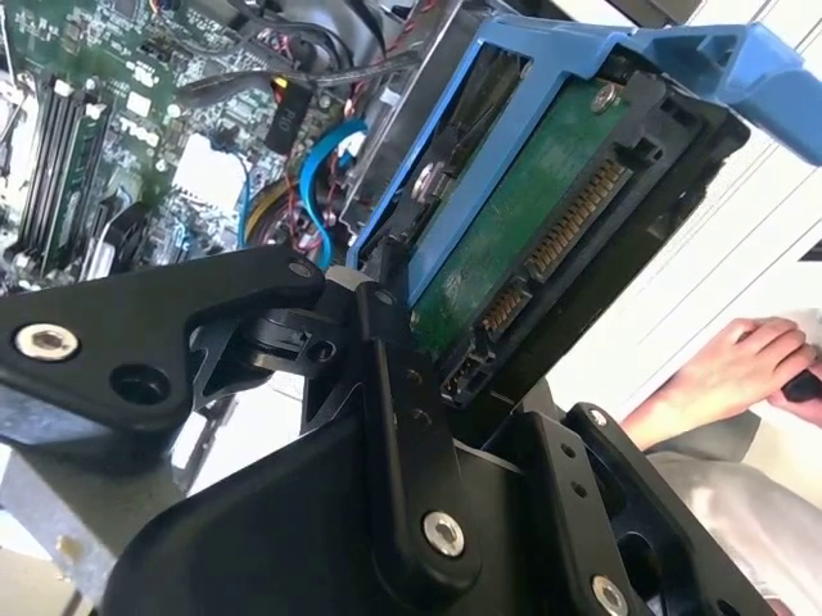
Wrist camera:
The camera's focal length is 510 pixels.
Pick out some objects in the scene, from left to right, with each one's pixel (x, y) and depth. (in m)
1. green motherboard: [125, 59], 0.329 m
2. blue cable: [333, 137], 0.264 m

